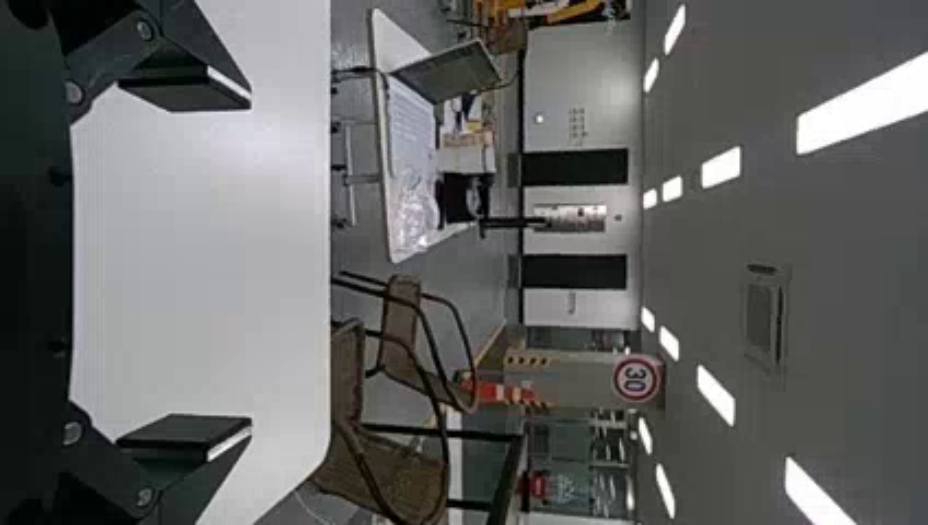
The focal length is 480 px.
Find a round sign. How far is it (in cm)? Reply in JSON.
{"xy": [635, 377], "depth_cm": 462.4}
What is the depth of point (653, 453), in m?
8.29
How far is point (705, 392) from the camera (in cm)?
532.2
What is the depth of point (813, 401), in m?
3.07
